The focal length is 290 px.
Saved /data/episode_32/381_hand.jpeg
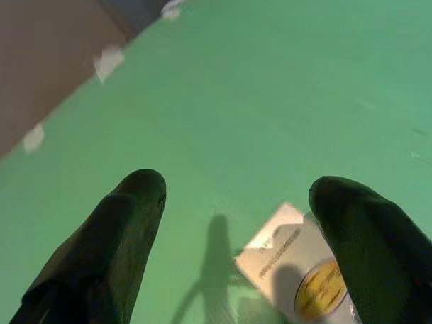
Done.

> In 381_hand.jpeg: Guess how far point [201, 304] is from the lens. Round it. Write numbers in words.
eighteen centimetres
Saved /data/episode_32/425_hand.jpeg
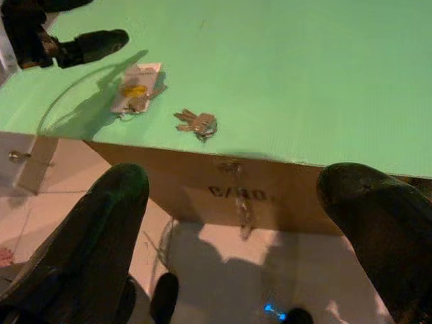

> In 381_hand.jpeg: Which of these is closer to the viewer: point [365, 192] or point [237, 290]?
point [365, 192]
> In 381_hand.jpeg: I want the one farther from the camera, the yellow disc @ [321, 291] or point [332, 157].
point [332, 157]
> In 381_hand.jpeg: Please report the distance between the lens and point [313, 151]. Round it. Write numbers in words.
nineteen centimetres
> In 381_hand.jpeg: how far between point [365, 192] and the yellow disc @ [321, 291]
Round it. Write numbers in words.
nine centimetres
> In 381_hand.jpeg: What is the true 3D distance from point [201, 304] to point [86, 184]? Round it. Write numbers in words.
eighteen centimetres
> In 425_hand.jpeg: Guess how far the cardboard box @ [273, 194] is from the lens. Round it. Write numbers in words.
forty-six centimetres
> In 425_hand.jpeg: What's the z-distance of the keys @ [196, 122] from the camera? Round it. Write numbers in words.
twenty-nine centimetres
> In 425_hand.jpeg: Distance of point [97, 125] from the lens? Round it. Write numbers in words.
thirty-four centimetres
